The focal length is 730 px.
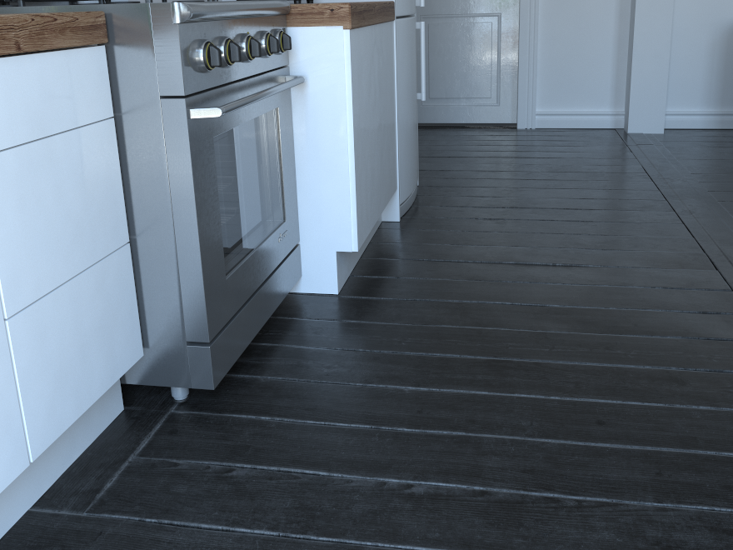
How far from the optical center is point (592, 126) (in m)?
4.86

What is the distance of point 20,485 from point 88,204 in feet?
1.71

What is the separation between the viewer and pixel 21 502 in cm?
139

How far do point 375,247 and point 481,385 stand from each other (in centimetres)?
106

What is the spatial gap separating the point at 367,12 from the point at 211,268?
1063 mm

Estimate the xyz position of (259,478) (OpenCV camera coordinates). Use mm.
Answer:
(-206, 390, 1468)

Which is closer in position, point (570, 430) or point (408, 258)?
point (570, 430)

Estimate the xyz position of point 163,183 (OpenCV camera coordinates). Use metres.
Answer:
(-0.42, -0.19, 1.51)

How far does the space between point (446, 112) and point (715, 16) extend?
183 cm

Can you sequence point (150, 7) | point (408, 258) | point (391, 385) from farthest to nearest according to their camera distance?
point (408, 258), point (391, 385), point (150, 7)

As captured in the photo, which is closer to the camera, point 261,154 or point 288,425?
point 288,425

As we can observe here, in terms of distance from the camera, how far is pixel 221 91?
1613 mm

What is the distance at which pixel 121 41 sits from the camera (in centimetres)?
142

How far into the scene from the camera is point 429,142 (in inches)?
182

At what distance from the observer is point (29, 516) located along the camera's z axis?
4.57 ft

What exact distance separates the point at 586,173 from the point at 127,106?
274 centimetres

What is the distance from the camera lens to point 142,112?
1466 mm

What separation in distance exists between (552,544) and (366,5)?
1616 mm

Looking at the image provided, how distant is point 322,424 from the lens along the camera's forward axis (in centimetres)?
164

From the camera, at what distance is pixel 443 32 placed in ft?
16.1

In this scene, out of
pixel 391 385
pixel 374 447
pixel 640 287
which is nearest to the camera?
pixel 374 447

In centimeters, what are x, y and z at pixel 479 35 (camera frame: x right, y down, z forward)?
(77, -163, 486)
